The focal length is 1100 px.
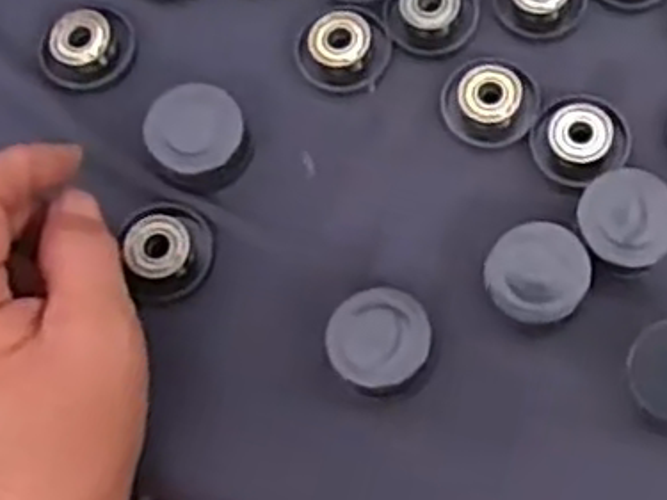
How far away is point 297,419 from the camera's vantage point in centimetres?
35.6

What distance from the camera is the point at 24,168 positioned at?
33.8 centimetres

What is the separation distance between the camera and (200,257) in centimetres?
37.7

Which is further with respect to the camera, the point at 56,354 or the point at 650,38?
the point at 650,38

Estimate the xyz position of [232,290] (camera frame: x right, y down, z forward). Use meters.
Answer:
(-0.033, 0.013, 0.374)

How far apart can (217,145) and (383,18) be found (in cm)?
7.6

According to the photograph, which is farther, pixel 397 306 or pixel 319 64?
pixel 319 64

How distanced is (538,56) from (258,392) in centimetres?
15.3

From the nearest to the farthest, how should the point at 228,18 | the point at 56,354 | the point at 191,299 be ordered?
1. the point at 56,354
2. the point at 191,299
3. the point at 228,18

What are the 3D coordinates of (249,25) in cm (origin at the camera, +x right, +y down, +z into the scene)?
(-3.0, -8.2, 41.1)

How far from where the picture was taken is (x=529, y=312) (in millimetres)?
343

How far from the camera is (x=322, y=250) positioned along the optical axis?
37.8cm

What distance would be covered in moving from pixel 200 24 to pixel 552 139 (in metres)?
0.138

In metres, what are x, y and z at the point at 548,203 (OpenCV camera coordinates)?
(0.074, -0.016, 0.372)

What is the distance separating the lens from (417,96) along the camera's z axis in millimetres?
391

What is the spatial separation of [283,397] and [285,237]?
0.184 ft

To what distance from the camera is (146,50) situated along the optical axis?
1.352 ft

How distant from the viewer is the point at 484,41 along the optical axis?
15.49 inches

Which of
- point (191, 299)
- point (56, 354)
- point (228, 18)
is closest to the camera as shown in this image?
point (56, 354)

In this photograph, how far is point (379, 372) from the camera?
34.7cm

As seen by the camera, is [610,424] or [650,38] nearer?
[610,424]

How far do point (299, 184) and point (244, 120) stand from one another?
0.096ft

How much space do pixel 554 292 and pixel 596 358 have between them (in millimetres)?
28
